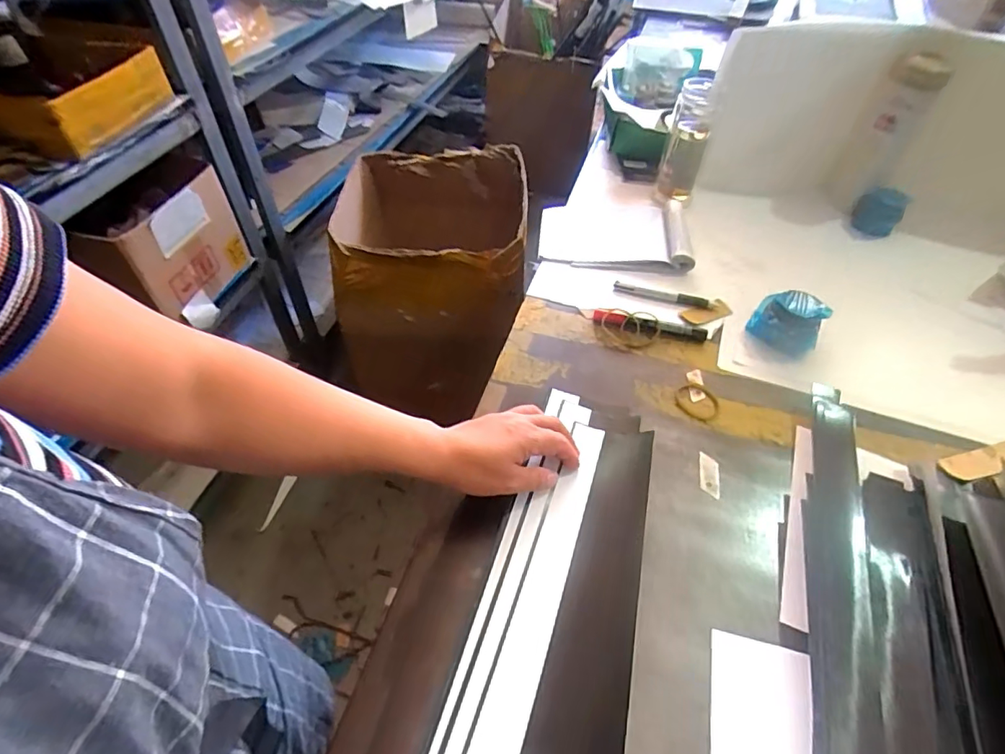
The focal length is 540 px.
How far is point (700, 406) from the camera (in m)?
0.61
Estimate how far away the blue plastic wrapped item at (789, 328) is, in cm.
65.2
